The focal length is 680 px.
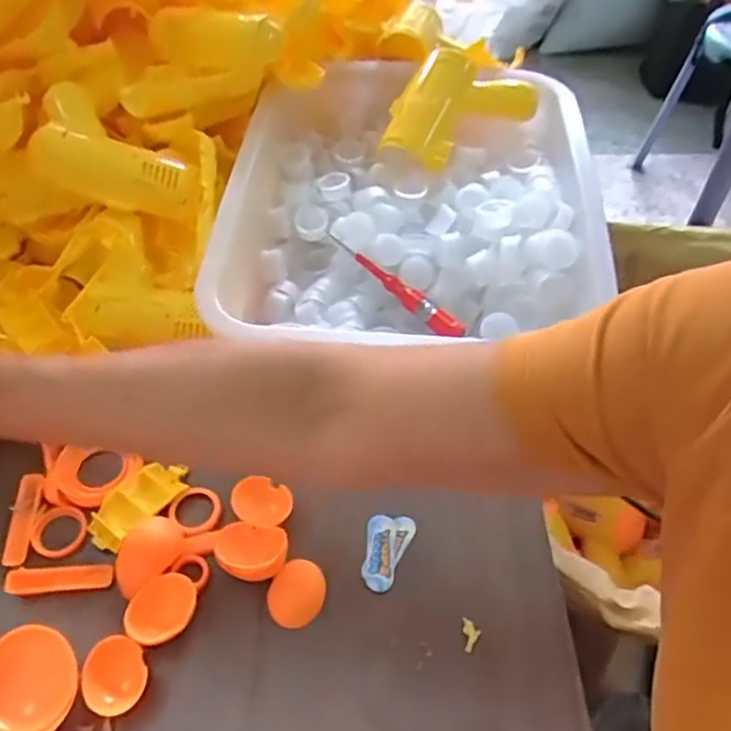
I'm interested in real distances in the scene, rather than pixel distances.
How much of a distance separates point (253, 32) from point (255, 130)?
0.268 feet

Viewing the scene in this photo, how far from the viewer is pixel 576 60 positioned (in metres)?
2.468

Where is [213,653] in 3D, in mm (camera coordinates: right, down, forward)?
(-92, 174, 410)

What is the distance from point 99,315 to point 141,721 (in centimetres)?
28.6

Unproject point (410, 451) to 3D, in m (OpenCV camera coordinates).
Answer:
(0.021, 0.039, 0.313)

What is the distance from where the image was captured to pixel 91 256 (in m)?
0.526

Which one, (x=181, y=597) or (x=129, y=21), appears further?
(x=129, y=21)

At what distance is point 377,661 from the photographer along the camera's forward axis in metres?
0.420

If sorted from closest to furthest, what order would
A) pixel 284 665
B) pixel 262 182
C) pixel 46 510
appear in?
pixel 284 665 → pixel 46 510 → pixel 262 182

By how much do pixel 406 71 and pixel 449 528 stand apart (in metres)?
0.467

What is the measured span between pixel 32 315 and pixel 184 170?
0.165 meters

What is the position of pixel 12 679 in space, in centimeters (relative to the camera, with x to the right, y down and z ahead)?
(-19.4, 17.3, 37.4)

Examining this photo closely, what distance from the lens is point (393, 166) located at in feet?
2.128

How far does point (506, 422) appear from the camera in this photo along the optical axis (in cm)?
28.3

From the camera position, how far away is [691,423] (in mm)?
228

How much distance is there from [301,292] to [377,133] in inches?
9.15

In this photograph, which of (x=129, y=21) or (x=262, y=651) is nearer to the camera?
(x=262, y=651)

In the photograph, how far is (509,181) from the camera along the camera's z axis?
0.601 m

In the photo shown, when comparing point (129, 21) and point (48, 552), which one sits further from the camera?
point (129, 21)

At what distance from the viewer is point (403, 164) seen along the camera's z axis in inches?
25.35

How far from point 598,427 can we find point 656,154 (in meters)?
2.157

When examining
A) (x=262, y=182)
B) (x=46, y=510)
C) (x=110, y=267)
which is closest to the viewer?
(x=46, y=510)

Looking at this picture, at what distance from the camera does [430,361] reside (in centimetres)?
31.0
